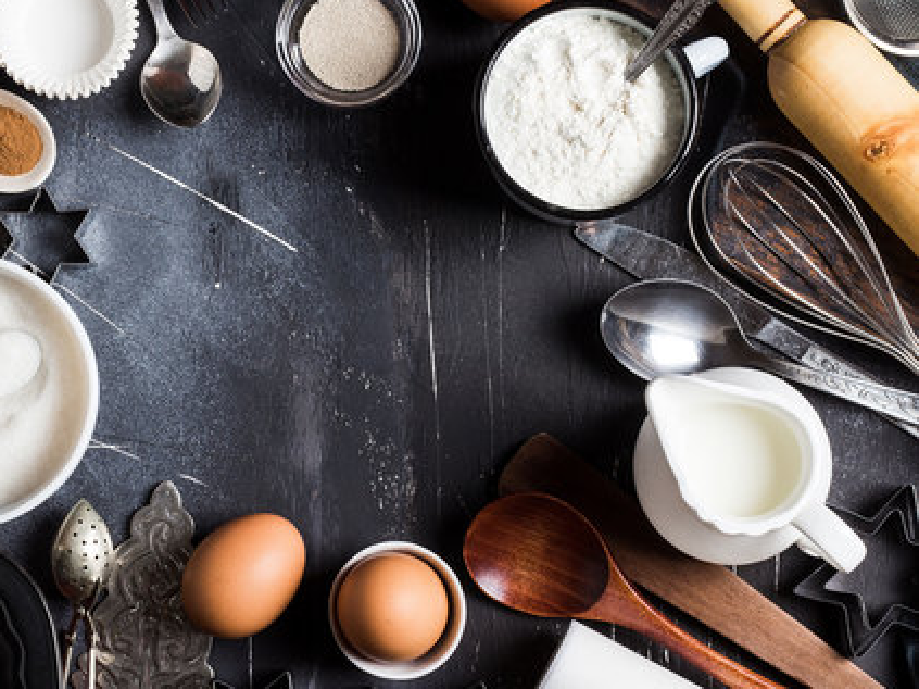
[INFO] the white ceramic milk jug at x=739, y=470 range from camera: 75.6 centimeters
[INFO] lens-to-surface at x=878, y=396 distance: 79.9 centimeters
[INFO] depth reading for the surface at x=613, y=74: 76.9 centimeters
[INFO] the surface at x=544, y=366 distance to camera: 81.5 centimeters
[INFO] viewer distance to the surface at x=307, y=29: 80.7 centimeters
